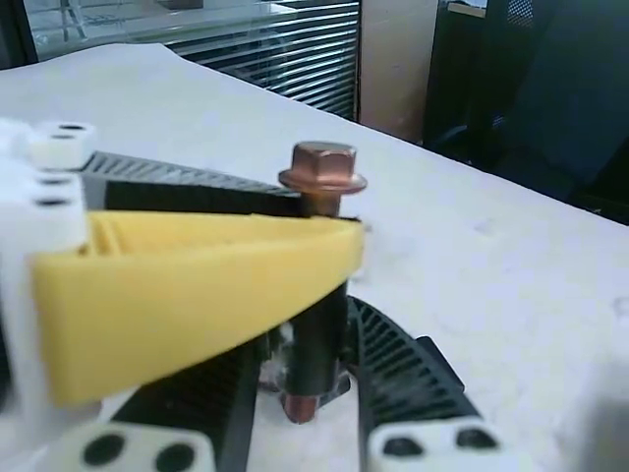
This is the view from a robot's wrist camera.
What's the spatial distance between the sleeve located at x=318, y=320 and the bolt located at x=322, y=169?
about 4.0 centimeters
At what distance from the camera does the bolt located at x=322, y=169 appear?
about 10.6 centimeters
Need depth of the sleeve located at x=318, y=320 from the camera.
about 11.6 centimeters
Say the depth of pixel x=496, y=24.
about 57.9 centimeters
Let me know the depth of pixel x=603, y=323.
about 31.6 centimeters
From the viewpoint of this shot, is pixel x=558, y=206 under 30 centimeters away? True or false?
false
